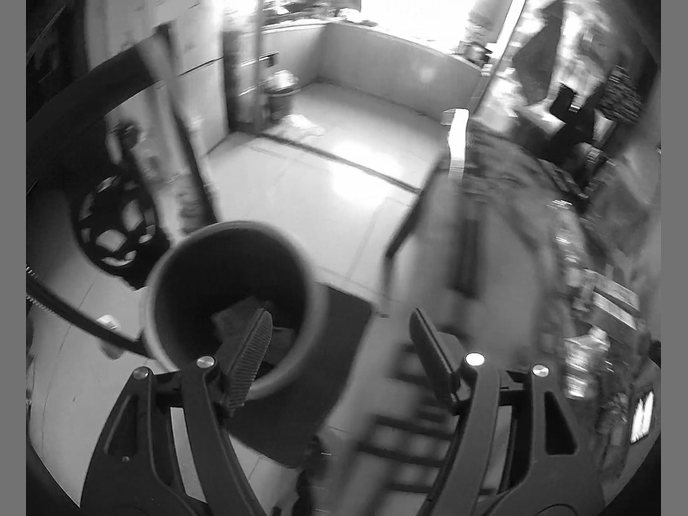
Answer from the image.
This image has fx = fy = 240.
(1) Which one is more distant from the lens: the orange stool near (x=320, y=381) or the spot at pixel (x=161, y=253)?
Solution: orange stool near (x=320, y=381)
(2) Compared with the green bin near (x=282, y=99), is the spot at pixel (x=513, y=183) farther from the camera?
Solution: Nope
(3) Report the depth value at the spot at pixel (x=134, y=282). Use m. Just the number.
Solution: 0.321
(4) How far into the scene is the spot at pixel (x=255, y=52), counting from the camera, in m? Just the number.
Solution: 1.019
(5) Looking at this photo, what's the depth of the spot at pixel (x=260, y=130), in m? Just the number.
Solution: 1.521
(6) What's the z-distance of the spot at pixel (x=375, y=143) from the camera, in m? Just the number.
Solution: 1.689
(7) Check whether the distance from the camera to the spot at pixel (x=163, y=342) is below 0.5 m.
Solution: Yep
